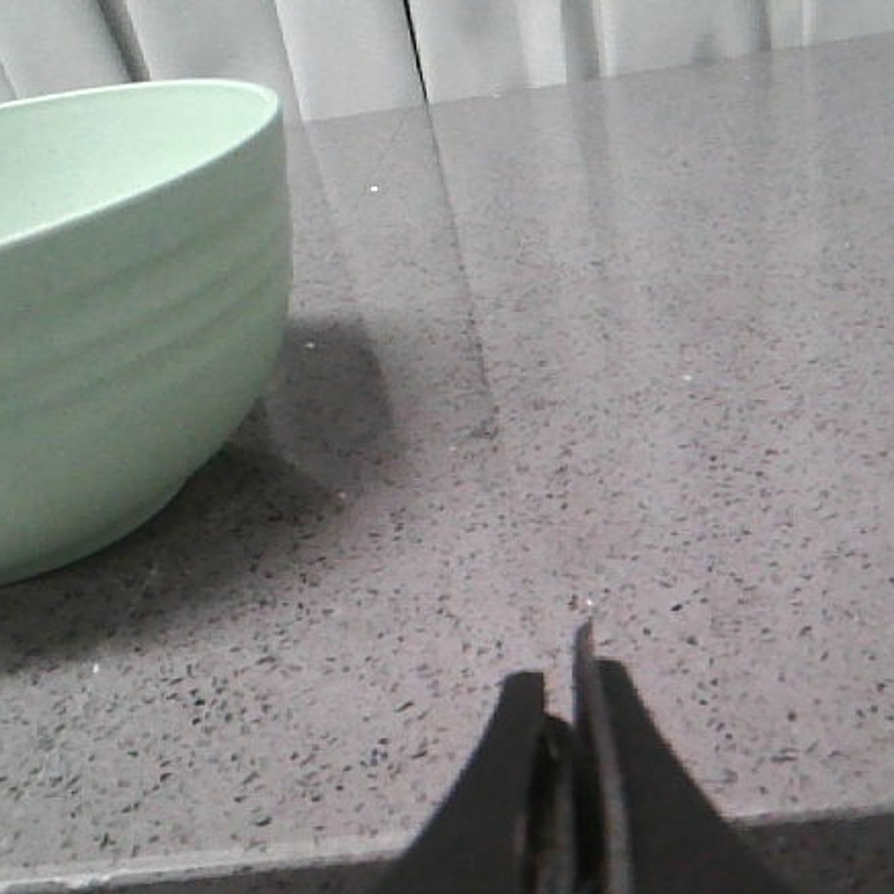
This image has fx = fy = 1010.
What's the horizontal offset of the bowl at [97, 234] from the tool tip in this view in metres? Use a full sentence.
Seen from the wrist camera, the bowl at [97, 234] is offset from the fingertips by 0.09 m to the left.

In the wrist cam, what up/down offset separates the end effector's pointing axis from the bowl at [97, 234] in metres? Use a full sentence.
To line the gripper up with the bowl at [97, 234] in its own frame, it must move 0.04 m up.

the depth at the bowl at [97, 234] in metres? Use a full sentence.
The camera depth at the bowl at [97, 234] is 0.20 m.

